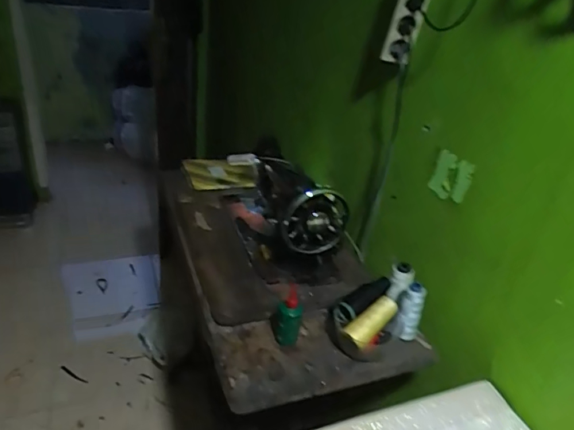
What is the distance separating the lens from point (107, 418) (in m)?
1.432

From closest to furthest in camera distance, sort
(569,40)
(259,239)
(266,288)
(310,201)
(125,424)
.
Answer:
1. (569,40)
2. (310,201)
3. (266,288)
4. (259,239)
5. (125,424)

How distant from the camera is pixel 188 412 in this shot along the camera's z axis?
4.834 ft

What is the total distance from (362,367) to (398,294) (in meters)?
0.158

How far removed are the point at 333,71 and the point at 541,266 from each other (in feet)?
2.882

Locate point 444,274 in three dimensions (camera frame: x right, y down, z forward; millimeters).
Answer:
(300, 114, 862)

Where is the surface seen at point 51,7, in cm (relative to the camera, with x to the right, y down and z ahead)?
(-105.2, -92.9, 202.3)

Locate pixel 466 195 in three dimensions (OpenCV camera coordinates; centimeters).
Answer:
(30.9, -3.4, 78.0)

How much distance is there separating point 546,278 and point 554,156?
0.173 m

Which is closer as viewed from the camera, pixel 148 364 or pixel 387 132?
pixel 387 132

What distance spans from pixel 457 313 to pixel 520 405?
18.9 centimetres

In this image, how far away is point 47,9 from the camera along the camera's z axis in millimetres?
2052

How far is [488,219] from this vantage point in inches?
29.29

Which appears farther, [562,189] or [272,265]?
[272,265]

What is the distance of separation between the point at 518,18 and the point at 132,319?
5.662ft

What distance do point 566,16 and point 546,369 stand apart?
48.2 centimetres

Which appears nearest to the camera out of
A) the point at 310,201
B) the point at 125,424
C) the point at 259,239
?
the point at 310,201

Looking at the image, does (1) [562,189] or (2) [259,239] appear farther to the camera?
(2) [259,239]

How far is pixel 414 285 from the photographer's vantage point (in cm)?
80.2

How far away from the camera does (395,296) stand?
2.808ft

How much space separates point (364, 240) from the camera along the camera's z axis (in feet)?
3.531

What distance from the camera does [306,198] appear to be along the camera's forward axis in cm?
81.6

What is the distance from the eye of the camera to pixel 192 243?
3.276 ft
